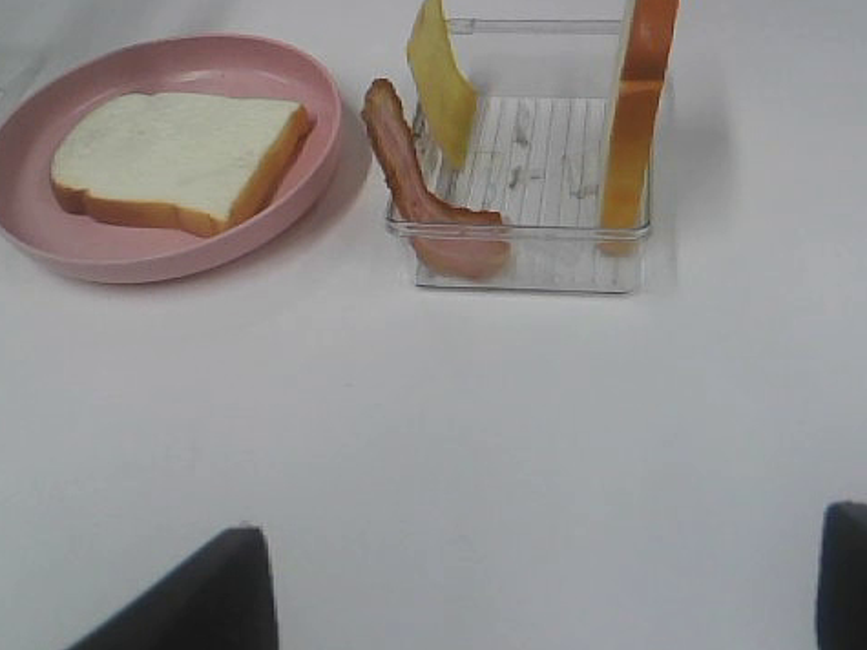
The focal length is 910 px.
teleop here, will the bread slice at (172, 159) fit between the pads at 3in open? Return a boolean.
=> false
